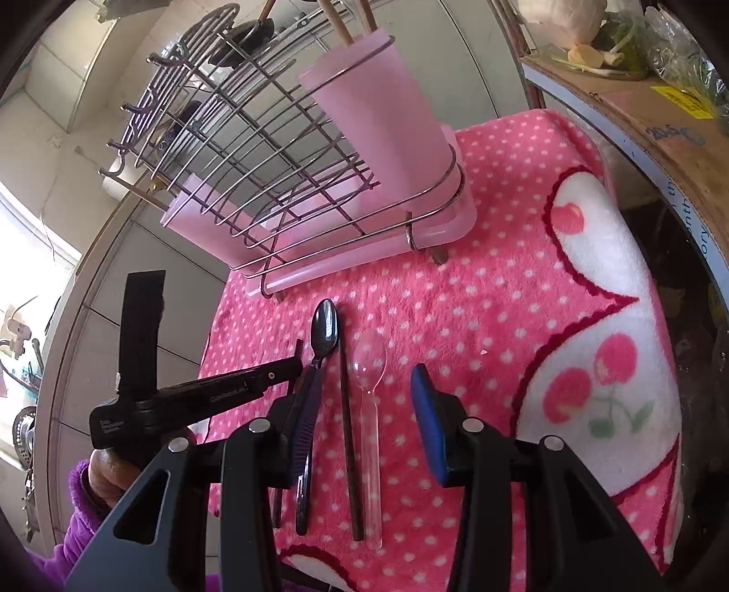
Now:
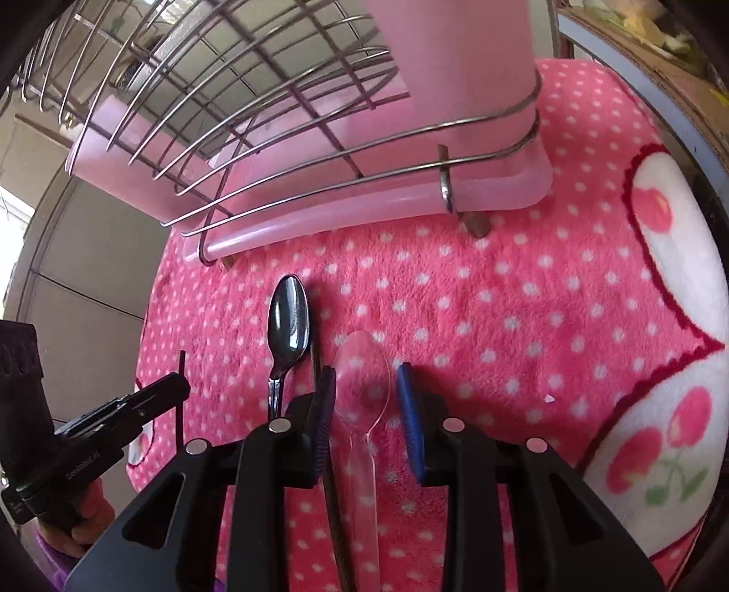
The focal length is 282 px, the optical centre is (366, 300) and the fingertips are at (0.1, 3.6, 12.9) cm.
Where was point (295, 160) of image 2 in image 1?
[323, 227]
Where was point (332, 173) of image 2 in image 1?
[347, 234]
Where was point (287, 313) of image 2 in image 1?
[323, 323]
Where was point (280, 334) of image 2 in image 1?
[318, 337]
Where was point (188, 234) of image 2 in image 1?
[252, 276]
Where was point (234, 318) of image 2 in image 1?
[286, 334]
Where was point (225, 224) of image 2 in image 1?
[279, 269]
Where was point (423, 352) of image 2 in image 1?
[406, 335]
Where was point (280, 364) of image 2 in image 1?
[318, 356]
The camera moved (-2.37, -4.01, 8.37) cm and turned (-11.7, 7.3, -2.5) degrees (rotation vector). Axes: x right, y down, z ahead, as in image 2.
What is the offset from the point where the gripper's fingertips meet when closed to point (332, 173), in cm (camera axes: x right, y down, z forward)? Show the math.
Same point in image 1: (347, 234)
Lens distortion: too large to triangulate
Depth ≈ 15.7 cm
Right of the camera ≈ -2.0 cm
Down from the camera ≈ -7.7 cm
From the fingertips = (right, down, depth) - fingertips = (-2.0, -7.7, 15.7) - (0.1, 3.6, 12.9) = (-2.1, -11.3, 2.8) cm
Between the fingers? no
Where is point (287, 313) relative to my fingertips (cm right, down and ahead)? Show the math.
Same point in image 1: (323, 323)
Lens distortion: small
Without the rotation = (323, 323) rotated by (11.7, -7.3, 2.5) degrees = (285, 262)
Shift in y = 262 - 313 = -51 px
Pixels from centre = 262 - 300 = -38 px
Depth = (focal length · move down - pixels from centre · move ahead) / shift = (282 · (-4.01) - (-38) · 8.37) / (-51) = (-1130.82 - (-318.06)) / (-51) = -812.76 / (-51) = 15.9 cm
Right of the camera = (x - centre x) · depth / focal length = (287 - 366) · 15.9 / 282 = -4.5 cm
Down from the camera = (y - centre y) · depth / focal length = (313 - 300) · 15.9 / 282 = 0.7 cm
From the fingertips = (right, down, depth) - fingertips = (-4.5, 0.7, 15.9) - (0.1, 3.6, 12.9) = (-4.6, -2.9, 3.0) cm
Between the fingers? no
